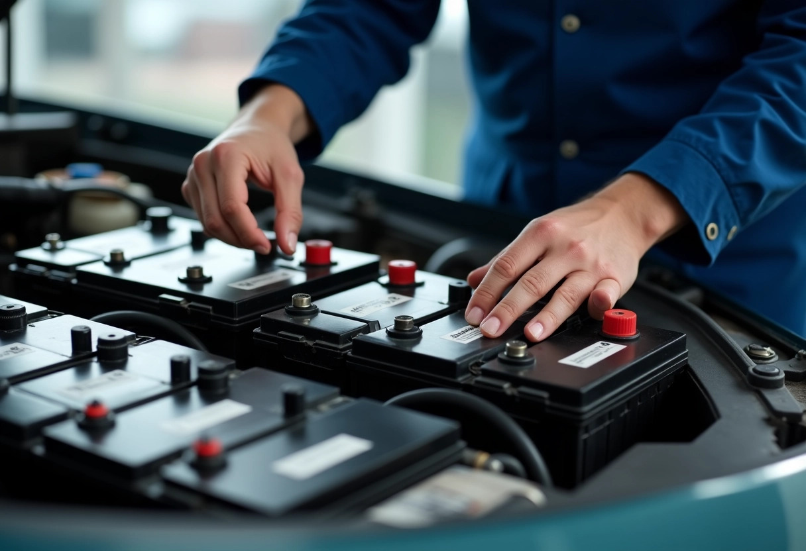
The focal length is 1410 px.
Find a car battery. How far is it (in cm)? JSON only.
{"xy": [224, 285], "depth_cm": 112.5}
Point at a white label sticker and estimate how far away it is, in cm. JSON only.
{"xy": [321, 457], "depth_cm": 82.5}
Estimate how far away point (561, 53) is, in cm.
136.8
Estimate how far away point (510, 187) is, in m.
1.571
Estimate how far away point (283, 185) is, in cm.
125.4
